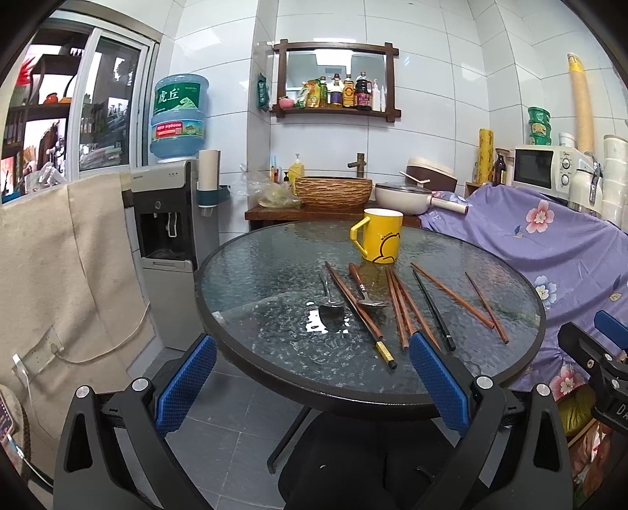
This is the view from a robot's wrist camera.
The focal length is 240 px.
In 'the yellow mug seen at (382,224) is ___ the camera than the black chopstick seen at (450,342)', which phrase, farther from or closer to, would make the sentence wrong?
closer to

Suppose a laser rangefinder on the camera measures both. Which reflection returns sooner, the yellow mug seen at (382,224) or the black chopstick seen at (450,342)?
the black chopstick

